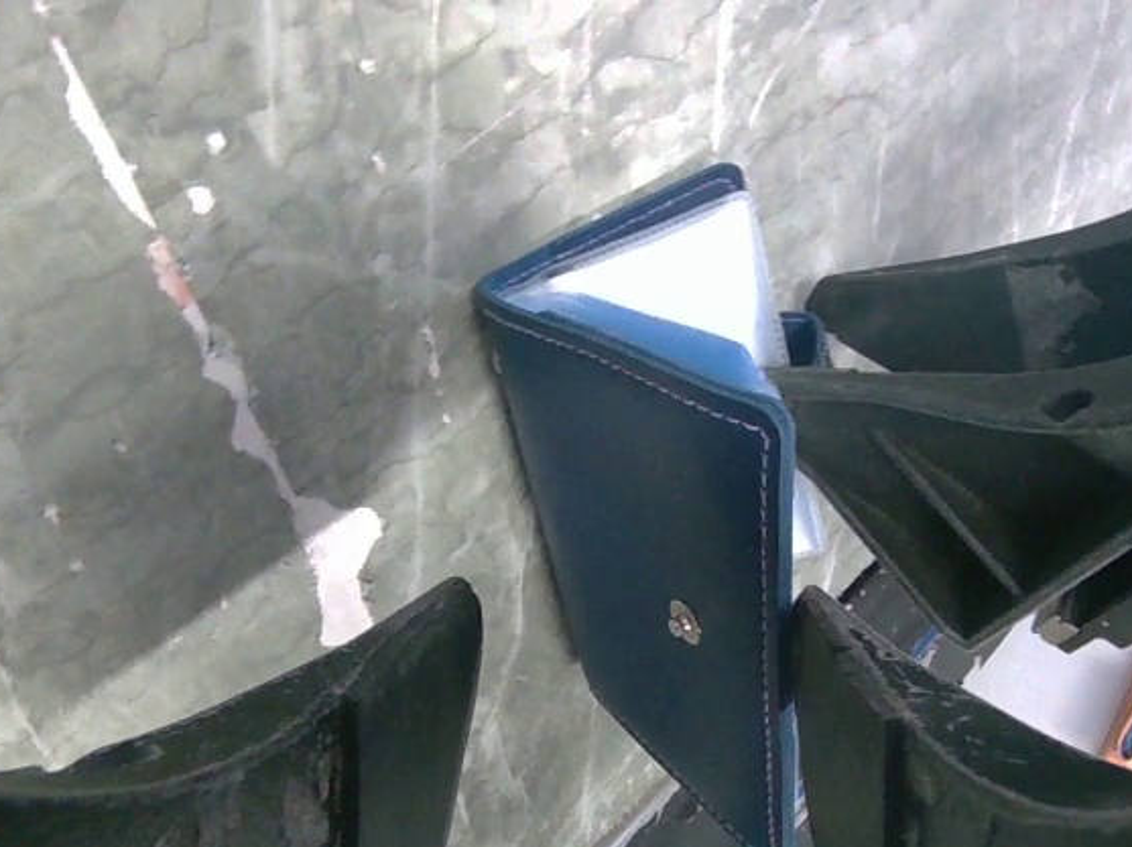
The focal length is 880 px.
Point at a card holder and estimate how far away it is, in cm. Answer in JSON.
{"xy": [637, 330], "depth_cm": 14.7}
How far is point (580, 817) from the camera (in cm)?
24.5
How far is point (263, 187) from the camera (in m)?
0.14
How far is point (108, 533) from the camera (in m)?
0.14
